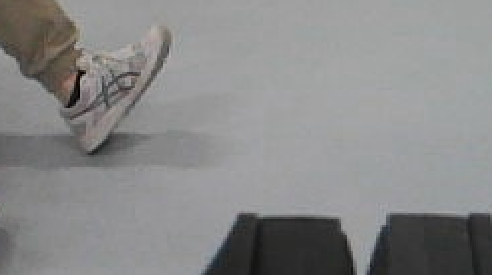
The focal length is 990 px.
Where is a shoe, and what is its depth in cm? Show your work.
Location: (117, 79)
Edge pixels: (80, 56), (138, 99)
Size in pixels = √((138 - 80)² + (99 - 56)²) = 72 px
Real size ≈ 12.5 cm
Distance from the camera = focal length × real size / size in pixels = 990 × 12.5 / 72 = 171.9 cm
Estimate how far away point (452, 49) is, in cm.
206.0
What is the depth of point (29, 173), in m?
1.75
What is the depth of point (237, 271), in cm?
11.9
